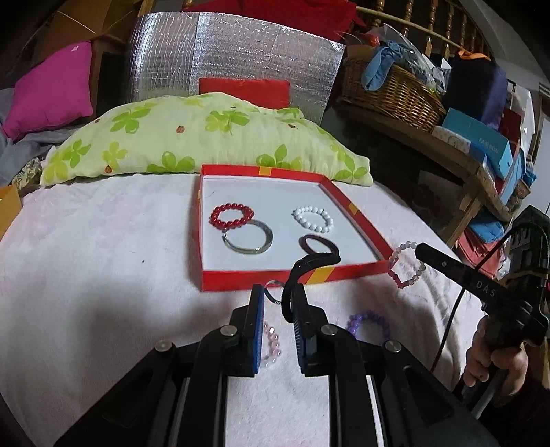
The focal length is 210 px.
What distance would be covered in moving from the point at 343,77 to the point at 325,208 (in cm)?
77.8

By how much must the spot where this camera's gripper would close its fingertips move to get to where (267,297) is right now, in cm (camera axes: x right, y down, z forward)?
(-0.7, 2.7, 7.6)

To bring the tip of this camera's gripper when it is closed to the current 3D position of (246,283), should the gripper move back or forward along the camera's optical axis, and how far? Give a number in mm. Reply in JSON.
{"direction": "forward", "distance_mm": 72}

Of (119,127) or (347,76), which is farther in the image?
(347,76)

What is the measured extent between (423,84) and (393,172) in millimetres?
514

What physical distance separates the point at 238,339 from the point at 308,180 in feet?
1.39

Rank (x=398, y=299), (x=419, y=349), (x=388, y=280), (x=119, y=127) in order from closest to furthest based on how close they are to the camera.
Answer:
(x=419, y=349) < (x=398, y=299) < (x=388, y=280) < (x=119, y=127)

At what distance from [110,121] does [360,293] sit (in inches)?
23.07

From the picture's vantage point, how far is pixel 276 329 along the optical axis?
0.18 metres

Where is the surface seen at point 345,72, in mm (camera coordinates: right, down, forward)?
(314, -727, 688)

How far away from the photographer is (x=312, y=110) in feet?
2.99

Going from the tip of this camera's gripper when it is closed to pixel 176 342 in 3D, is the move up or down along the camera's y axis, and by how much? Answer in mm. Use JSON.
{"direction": "down", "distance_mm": 57}

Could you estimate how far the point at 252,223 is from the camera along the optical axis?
0.29 meters

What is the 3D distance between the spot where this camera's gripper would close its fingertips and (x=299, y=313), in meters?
0.04

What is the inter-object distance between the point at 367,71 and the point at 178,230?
74.9cm

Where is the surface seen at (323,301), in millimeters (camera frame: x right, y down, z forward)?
(54, 73, 221)

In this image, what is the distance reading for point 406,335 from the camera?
0.650 feet

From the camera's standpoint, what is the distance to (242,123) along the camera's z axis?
16.25 inches

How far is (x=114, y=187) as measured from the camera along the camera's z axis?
30.3cm

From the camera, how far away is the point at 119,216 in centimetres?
24.9

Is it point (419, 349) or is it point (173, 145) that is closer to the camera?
point (419, 349)

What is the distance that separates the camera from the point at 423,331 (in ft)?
0.67

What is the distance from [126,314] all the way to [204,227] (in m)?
0.15

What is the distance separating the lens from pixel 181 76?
2.221ft

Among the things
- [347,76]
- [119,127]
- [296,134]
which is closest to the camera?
[119,127]

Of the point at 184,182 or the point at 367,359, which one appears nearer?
the point at 367,359

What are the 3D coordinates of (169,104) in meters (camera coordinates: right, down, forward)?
(-0.249, -0.309, 0.381)
